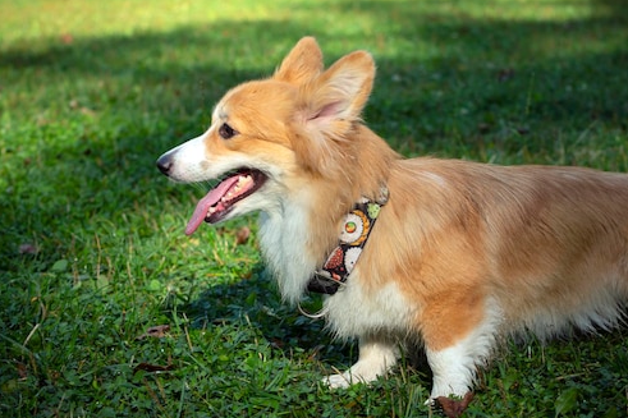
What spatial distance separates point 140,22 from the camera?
44.1ft

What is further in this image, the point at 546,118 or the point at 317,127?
the point at 546,118

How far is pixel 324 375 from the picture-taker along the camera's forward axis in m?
3.72

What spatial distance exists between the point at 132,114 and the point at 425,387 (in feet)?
15.7

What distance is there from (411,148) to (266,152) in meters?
3.11

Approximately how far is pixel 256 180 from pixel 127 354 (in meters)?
1.05

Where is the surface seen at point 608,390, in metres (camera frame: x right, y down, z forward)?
(1.18, 0.73, 3.12)

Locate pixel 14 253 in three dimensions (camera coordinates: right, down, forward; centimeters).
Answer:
(-180, 27, 479)

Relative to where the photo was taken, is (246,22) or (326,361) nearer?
(326,361)

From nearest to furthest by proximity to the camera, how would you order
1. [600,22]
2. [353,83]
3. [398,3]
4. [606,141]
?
1. [353,83]
2. [606,141]
3. [600,22]
4. [398,3]

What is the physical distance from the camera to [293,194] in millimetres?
3271

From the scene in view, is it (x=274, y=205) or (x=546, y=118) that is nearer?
(x=274, y=205)

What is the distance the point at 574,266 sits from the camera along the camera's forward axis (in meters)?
3.54

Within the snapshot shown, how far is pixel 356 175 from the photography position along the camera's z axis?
127 inches

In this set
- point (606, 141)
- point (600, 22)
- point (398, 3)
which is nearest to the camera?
point (606, 141)

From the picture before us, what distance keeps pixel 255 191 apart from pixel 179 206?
2184mm

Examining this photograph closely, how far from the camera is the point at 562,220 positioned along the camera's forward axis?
11.5 feet

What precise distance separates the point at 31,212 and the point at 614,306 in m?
3.69

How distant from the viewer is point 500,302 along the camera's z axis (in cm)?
343

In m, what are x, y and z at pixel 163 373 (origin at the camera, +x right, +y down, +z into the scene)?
(-0.68, 0.75, 3.57)

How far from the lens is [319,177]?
321cm

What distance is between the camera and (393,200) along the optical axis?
3289 millimetres

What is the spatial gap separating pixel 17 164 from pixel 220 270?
2509 mm
